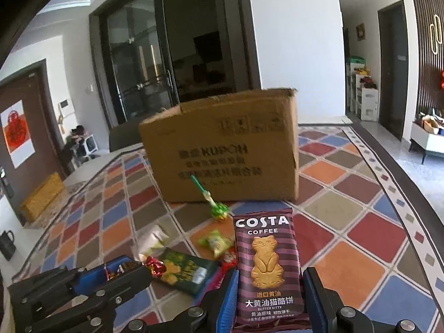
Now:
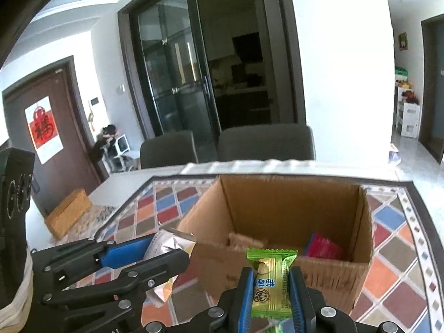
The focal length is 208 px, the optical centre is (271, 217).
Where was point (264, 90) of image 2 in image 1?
[224, 86]
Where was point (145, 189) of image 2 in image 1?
[114, 161]
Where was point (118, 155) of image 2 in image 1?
[86, 155]
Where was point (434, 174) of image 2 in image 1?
[395, 149]
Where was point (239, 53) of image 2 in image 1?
[200, 52]
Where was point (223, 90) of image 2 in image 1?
[185, 90]
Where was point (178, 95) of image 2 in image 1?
[143, 95]
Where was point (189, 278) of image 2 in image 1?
[151, 197]
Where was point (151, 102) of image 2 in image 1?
[118, 102]
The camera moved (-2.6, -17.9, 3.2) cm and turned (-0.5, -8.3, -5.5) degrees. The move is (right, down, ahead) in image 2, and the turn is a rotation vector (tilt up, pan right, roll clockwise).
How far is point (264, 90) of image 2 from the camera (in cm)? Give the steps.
Match in image 1: (224, 86)
Lens distortion: too large to triangulate
Depth by eye ≈ 283.3 cm
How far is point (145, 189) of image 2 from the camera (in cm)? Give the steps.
Match in image 1: (114, 161)
Lens distortion: too large to triangulate
Depth by eye ≈ 70.3 cm
